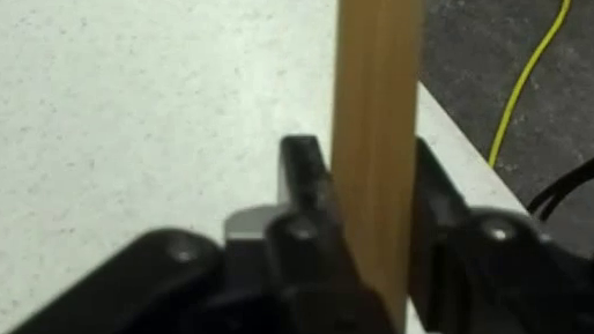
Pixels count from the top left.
larger camera distance the spot at pixel x=433, y=12 or the spot at pixel x=302, y=58: spot at pixel x=433, y=12
lens-to-spot at pixel x=262, y=10 distance (inches): 14.9
depth at the spot at pixel x=413, y=120 (inches): 5.8
the spot at pixel x=373, y=171 depth value (inches): 5.8
the spot at pixel x=288, y=305 distance to camera (inches): 4.2
